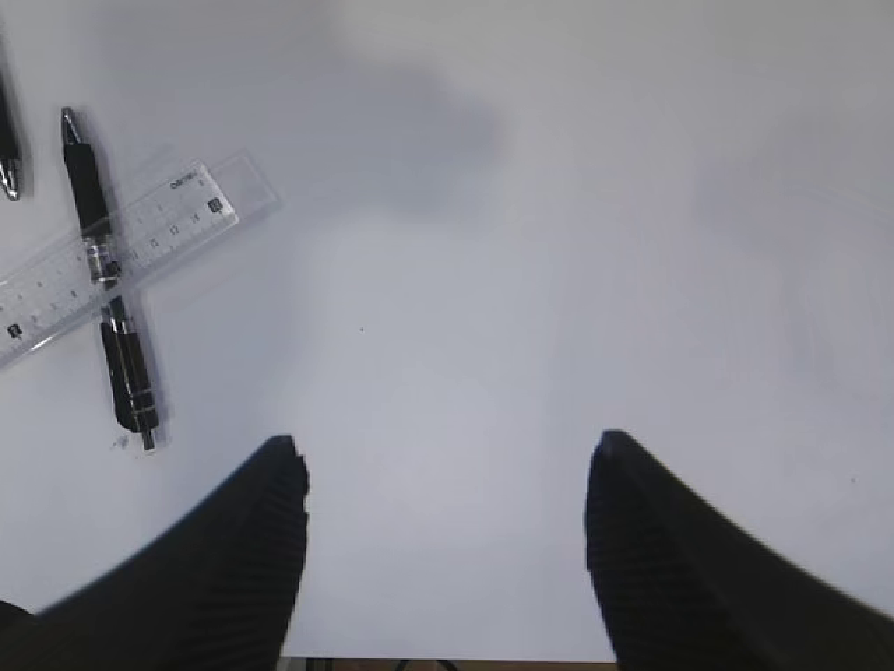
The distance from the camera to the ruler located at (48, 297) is 28.9 centimetres.
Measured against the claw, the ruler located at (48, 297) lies left.
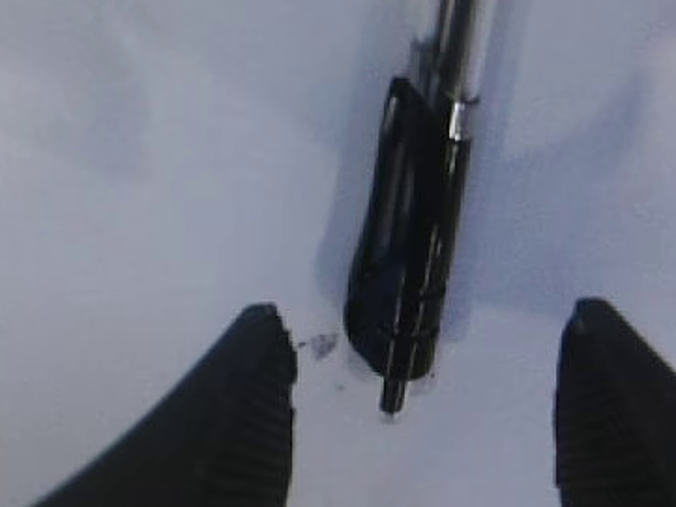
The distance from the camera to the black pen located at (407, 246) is 14.5 centimetres.
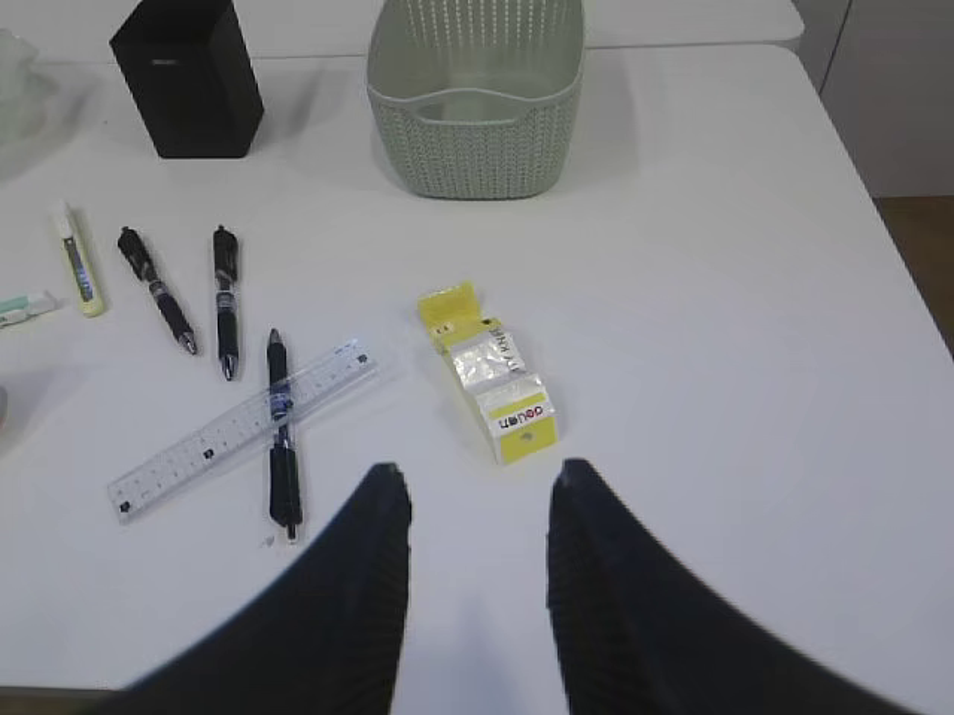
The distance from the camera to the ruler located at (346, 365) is 43.5 centimetres.
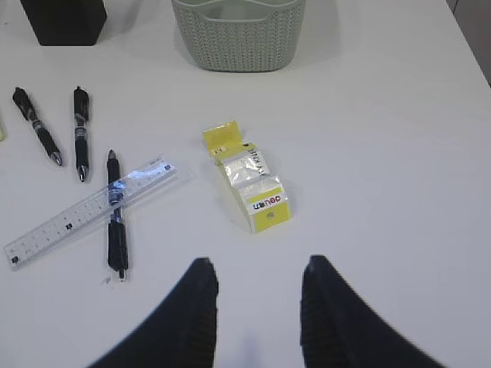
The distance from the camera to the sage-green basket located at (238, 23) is 47.3 centimetres.
